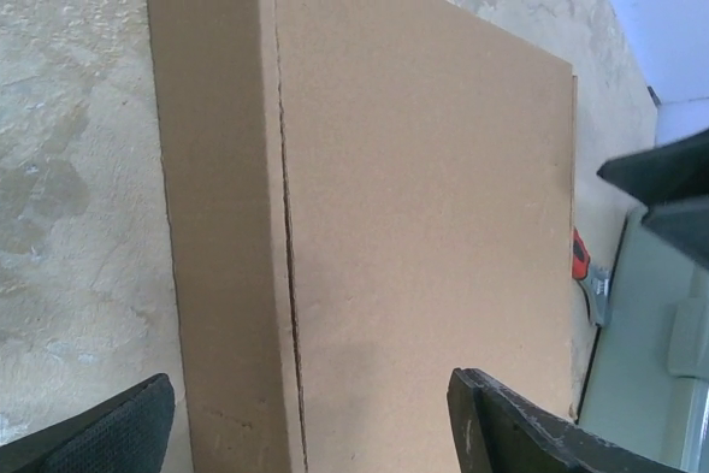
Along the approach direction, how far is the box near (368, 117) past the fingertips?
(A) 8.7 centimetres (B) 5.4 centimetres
(A) 8.7 centimetres
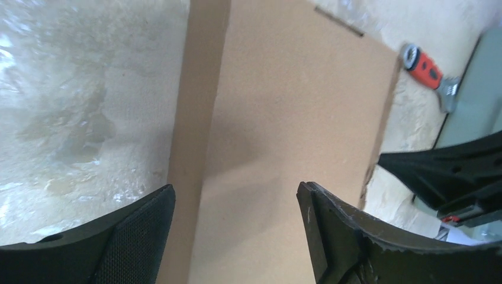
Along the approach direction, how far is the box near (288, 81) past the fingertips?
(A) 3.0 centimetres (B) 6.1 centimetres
(B) 6.1 centimetres
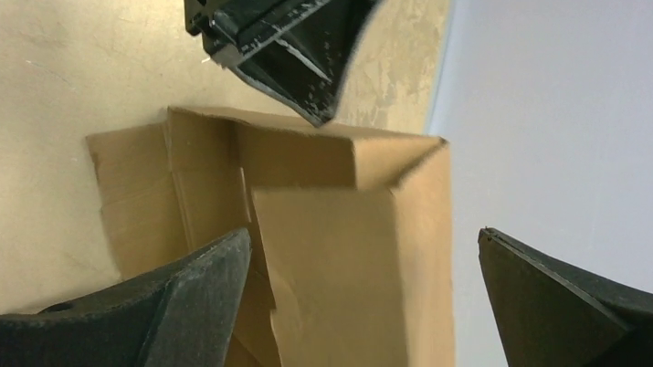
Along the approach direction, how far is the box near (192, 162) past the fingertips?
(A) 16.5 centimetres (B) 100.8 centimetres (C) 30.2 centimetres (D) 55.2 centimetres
(A) 16.5 centimetres
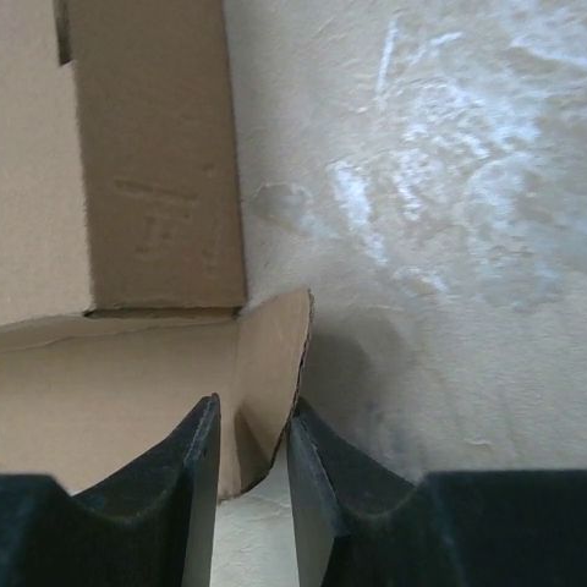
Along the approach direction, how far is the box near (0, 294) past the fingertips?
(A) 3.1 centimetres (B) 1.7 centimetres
(B) 1.7 centimetres
